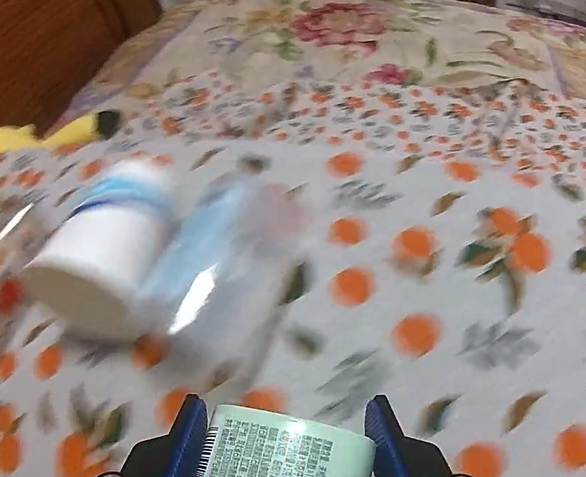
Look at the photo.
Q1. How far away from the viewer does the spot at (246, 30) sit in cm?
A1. approximately 102.8 cm

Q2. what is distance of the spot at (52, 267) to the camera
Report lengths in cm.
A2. approximately 16.2 cm

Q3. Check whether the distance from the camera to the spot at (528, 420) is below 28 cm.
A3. yes

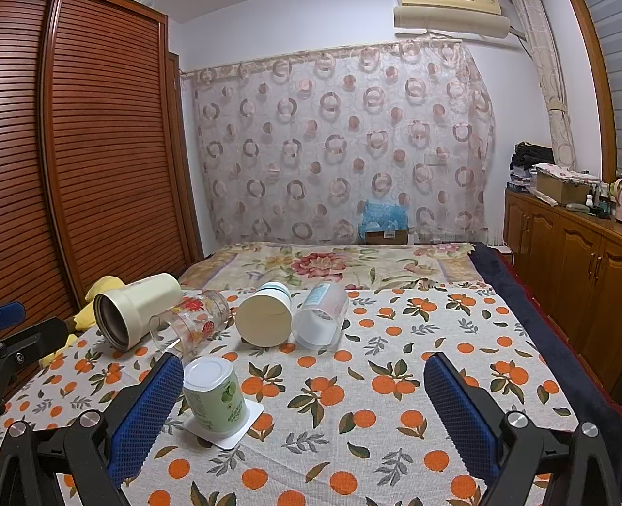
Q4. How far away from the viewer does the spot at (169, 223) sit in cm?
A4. approximately 134.1 cm

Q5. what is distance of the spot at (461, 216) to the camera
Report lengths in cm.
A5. approximately 201.4 cm

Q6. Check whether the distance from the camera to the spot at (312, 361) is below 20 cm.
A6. no

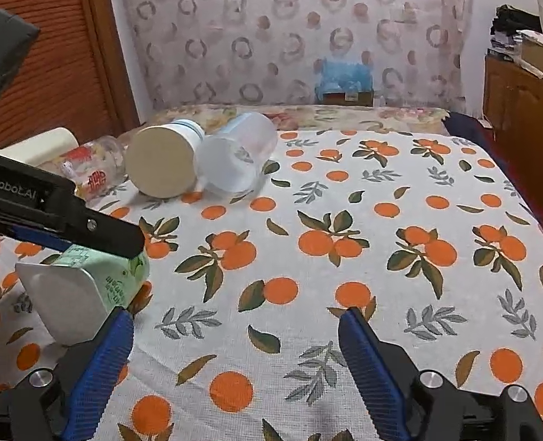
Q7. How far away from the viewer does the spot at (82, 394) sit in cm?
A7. approximately 6.4 cm

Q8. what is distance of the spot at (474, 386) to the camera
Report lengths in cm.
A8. approximately 12.4 cm

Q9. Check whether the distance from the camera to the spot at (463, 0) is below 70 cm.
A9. no

